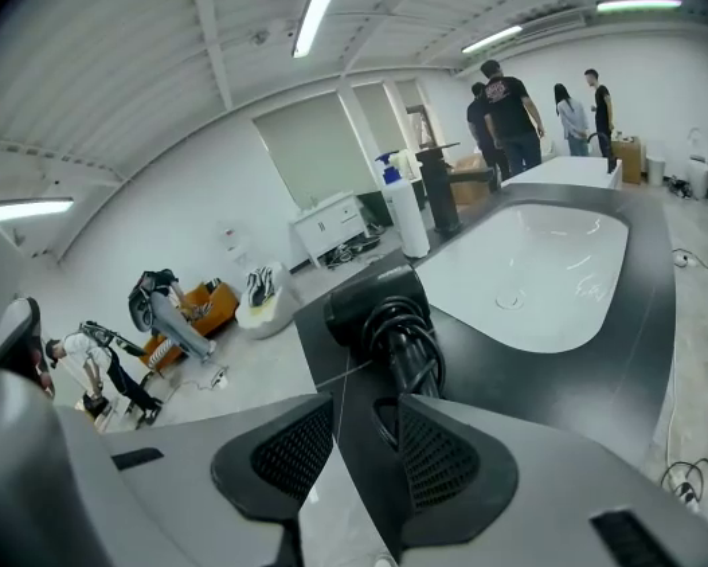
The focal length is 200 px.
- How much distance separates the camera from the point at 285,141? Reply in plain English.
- Approximately 2.76 m.
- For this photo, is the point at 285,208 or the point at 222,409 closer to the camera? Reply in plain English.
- The point at 222,409 sits closer.
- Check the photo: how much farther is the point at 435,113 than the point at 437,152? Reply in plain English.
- About 2.94 m further away.
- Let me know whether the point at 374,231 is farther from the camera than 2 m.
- yes
